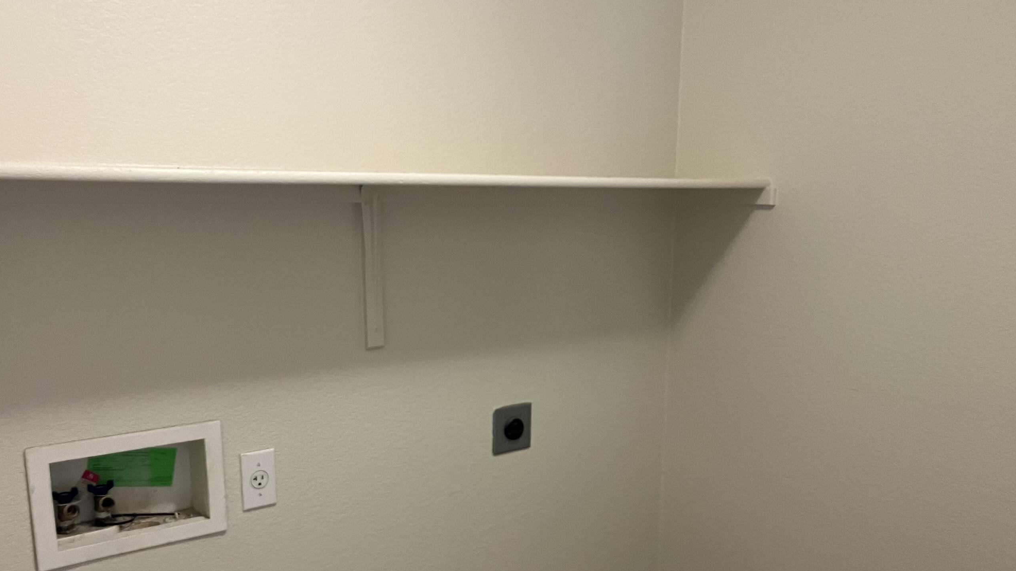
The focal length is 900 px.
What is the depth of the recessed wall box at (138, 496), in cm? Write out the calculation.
Edges: (30, 510), (223, 482)
Actual size ≈ 36.2 cm
Apparent size = √((223 - 30)² + (510 - 482)²) = 195 px
Depth = focal length × actual size / apparent size = 900 × 36.2 / 195 = 167.1 cm
